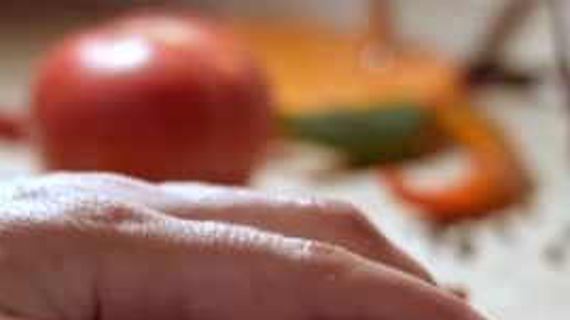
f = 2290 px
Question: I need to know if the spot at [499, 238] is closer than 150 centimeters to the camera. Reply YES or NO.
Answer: YES

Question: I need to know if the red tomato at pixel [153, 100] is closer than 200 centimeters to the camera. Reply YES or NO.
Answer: YES

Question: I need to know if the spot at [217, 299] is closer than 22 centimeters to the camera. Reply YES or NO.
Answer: NO

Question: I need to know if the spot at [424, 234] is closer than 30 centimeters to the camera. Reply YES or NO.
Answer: NO

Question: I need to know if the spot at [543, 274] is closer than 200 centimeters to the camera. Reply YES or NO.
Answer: YES

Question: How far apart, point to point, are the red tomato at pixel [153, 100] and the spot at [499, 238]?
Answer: 130 millimeters

